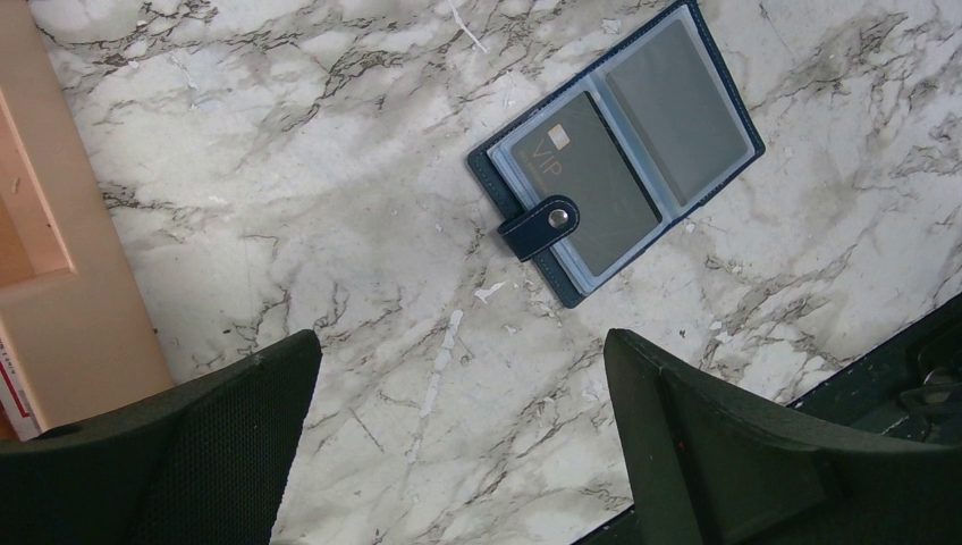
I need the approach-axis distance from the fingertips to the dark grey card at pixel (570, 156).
133 mm.
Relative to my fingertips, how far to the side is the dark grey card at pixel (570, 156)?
53 mm right.
